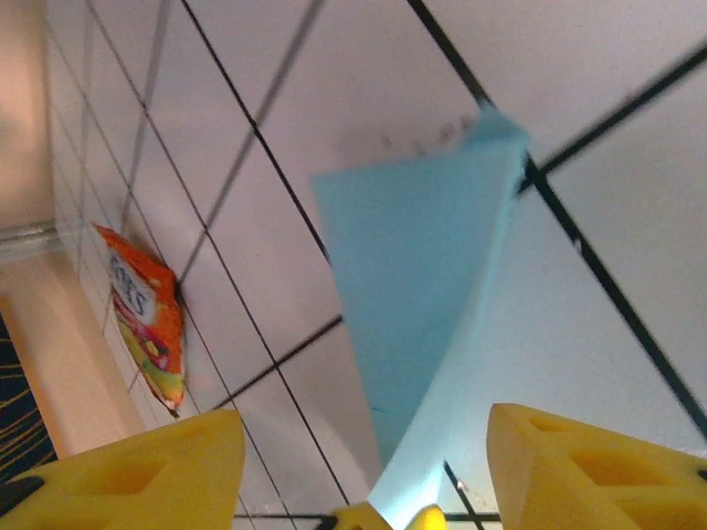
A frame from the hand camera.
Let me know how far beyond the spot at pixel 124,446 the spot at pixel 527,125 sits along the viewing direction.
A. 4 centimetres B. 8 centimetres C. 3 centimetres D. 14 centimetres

A

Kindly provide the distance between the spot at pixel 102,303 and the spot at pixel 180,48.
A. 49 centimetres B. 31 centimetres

A

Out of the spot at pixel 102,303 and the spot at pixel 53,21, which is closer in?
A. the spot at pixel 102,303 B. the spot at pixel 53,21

B

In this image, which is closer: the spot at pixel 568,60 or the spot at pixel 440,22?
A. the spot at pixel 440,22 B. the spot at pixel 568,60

B

